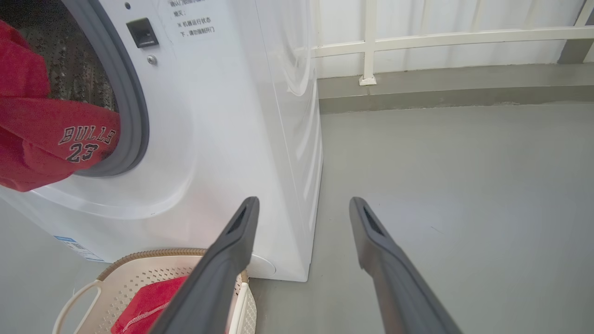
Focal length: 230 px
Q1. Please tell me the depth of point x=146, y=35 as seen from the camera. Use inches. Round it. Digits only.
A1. 8

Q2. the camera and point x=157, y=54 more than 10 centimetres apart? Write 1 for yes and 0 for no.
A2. 1

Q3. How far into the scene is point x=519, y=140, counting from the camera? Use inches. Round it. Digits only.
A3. 27

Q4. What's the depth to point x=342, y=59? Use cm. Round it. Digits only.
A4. 104

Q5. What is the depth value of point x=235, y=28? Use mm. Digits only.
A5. 171

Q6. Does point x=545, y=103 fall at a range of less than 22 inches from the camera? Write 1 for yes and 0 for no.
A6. 0

